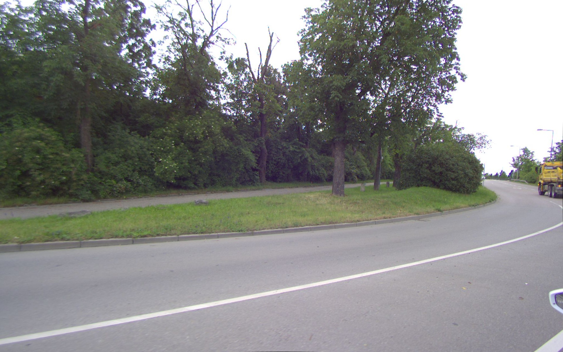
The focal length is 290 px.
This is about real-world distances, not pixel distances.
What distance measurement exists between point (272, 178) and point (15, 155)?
19.4 meters

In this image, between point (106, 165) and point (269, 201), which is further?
point (106, 165)

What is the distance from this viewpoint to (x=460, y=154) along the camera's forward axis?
882 inches

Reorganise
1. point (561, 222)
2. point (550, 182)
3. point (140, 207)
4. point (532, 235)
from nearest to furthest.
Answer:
1. point (532, 235)
2. point (140, 207)
3. point (561, 222)
4. point (550, 182)

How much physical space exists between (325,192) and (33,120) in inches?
571

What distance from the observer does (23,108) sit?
1343 cm

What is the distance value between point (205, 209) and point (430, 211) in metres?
10.1

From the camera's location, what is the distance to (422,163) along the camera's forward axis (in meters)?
21.6

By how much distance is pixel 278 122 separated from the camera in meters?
33.9

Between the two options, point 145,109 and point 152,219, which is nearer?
point 152,219

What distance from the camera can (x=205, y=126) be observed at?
1775 centimetres

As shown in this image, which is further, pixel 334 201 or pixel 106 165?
pixel 106 165

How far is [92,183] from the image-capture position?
45.2 feet

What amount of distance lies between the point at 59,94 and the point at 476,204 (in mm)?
23151

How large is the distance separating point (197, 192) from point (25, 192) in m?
7.48

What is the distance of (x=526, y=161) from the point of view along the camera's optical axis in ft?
258

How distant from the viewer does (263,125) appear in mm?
25511

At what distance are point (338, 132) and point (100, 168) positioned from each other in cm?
1255

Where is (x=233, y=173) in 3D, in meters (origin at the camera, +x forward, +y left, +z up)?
(20.84, 3.63, 0.34)

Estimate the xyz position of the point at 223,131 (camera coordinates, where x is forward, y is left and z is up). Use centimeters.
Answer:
(2247, 468, 349)

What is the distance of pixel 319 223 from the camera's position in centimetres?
941

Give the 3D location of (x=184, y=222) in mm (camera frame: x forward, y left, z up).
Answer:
(8001, 2764, -1181)

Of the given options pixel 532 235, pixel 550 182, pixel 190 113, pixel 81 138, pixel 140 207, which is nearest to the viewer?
pixel 532 235
